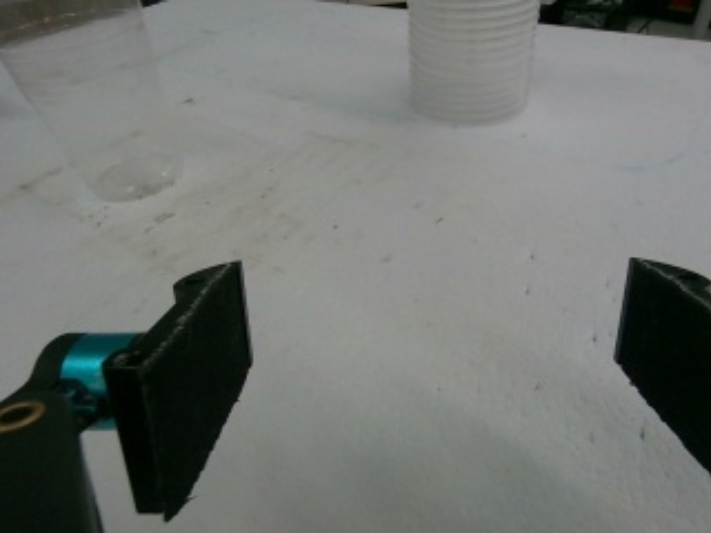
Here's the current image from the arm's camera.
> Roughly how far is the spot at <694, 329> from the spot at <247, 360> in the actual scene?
81 millimetres
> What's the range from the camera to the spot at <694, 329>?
75 millimetres
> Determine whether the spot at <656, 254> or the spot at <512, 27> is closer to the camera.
the spot at <656, 254>
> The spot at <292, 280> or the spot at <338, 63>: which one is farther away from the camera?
the spot at <338, 63>
